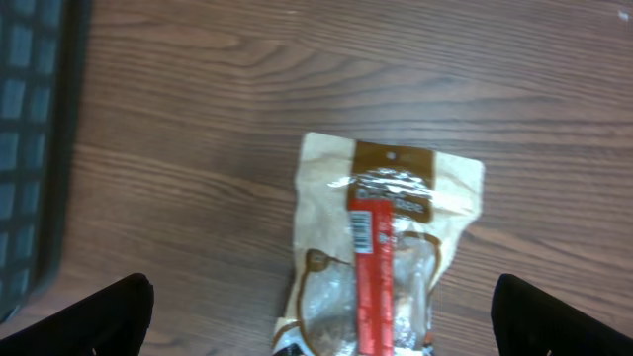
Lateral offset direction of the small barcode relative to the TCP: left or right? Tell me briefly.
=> Measured against the claw, the small barcode lies right.
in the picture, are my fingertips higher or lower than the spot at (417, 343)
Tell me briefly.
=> The fingertips are higher in the picture.
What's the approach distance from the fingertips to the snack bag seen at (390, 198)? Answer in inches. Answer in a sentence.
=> The fingertips would draw level with the snack bag after a forward move of 6.1in.
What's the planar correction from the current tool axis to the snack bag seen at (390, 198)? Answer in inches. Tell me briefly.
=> Move the gripper 2.3in right and 2.2in down.
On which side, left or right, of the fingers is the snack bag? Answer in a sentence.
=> To line up with the snack bag, the gripper must shift right.
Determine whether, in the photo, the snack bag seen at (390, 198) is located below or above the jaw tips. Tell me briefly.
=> In the photo, the snack bag seen at (390, 198) is above the jaw tips.
